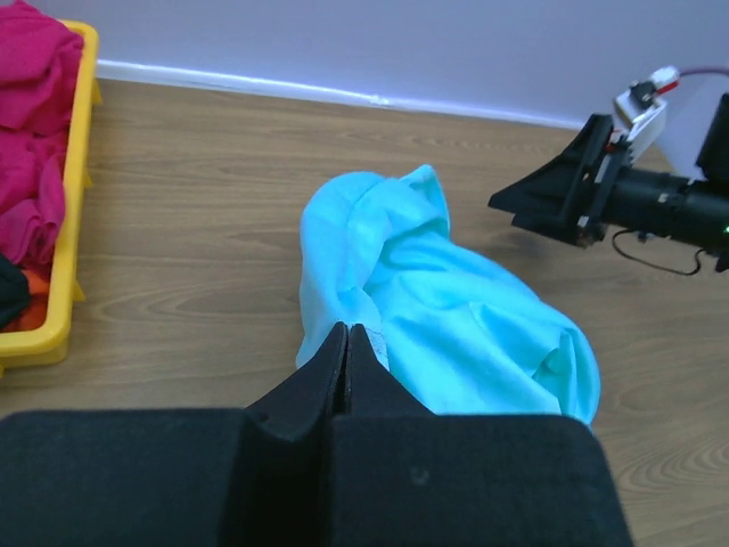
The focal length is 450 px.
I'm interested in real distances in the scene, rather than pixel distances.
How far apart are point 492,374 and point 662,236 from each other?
0.705 ft

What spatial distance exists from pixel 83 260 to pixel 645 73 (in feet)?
2.714

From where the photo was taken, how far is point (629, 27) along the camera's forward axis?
63.4 centimetres

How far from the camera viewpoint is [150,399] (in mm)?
334

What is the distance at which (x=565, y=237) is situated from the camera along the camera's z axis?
0.477m

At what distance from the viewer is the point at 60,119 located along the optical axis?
0.426m

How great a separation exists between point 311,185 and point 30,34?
29.2 cm

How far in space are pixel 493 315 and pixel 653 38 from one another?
1.917 ft

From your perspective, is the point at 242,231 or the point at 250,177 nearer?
the point at 242,231

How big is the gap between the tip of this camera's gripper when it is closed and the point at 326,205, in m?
0.185

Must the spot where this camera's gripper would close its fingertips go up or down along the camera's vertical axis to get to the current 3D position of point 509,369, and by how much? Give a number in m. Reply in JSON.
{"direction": "down", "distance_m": 0.050}

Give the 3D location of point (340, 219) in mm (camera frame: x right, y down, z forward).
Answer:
(-19, -42, 315)

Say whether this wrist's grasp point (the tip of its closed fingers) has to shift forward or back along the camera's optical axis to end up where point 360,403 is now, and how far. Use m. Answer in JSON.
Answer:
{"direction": "back", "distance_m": 0.067}

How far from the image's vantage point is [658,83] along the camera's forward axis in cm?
40.2

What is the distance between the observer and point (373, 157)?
0.561 m

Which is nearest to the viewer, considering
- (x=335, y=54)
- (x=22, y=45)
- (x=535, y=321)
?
(x=535, y=321)

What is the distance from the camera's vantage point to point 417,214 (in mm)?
388

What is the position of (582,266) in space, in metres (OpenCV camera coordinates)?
(0.268, -0.016, 0.553)

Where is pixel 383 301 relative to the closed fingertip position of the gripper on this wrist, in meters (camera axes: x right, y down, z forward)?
(0.019, -0.001, 0.200)

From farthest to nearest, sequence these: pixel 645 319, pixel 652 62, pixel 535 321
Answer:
pixel 652 62 > pixel 645 319 > pixel 535 321

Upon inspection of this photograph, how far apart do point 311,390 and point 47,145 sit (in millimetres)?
427

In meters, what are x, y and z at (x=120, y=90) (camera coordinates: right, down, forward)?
(-0.284, -0.217, 0.508)

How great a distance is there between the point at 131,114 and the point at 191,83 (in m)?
0.096

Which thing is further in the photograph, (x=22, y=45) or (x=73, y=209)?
(x=22, y=45)

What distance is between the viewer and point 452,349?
338 mm

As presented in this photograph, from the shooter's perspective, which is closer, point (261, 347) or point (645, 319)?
point (261, 347)

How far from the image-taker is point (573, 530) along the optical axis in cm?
2.8
